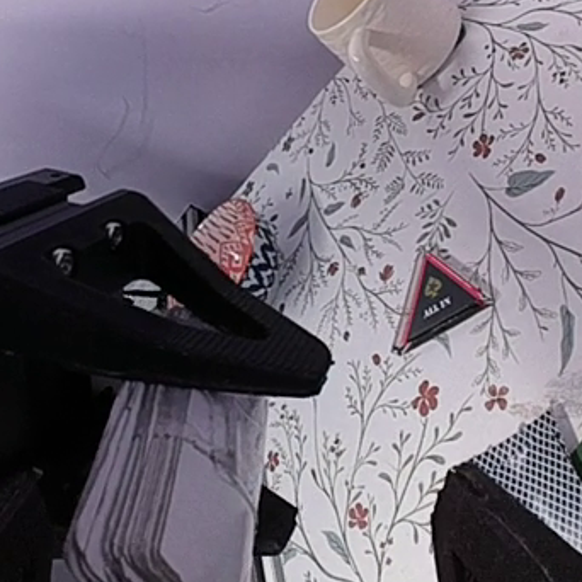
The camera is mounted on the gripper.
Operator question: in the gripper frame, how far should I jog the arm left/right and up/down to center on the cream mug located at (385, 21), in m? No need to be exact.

0.11 m right / 0.04 m up

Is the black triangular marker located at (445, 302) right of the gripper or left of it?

right

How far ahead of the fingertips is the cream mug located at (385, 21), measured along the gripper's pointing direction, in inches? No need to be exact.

14 in

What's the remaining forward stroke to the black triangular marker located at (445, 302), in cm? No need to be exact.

20 cm

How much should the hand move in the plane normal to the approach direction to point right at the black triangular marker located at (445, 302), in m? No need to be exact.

0.12 m right / 0.09 m down

